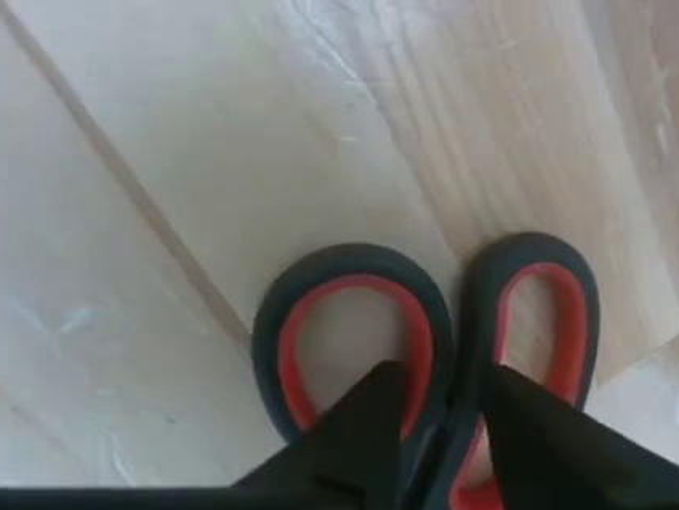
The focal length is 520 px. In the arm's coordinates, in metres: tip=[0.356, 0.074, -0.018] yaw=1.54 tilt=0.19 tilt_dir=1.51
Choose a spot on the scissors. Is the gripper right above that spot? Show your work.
Scissors: pixel (431, 361)
Going straight down, the gripper lands at: (447, 380)
Gap right in the picture ≈ -0.005 m
Gap up in the picture ≈ 0.009 m
Picture right, in the arm's axes = (cos(yaw), sin(yaw)) = (cos(1.54), sin(1.54)) = (0.031, 1.000)
Picture up, in the arm's axes = (-sin(yaw), cos(yaw)) = (-1.000, 0.031)
Move = gap right × picture right + gap up × picture up = -0.005 × (0.031, 1.000) + 0.009 × (-1.000, 0.031) = (-0.009, -0.005) m
Goal = tip + move = (0.356, 0.074) + (-0.009, -0.005) = (0.347, 0.069) m
Distance to move = √((-0.009)² + (-0.005)²) = 0.010 m
Lined up (within 0.02 m)? 0.010 < 0.02, so yes
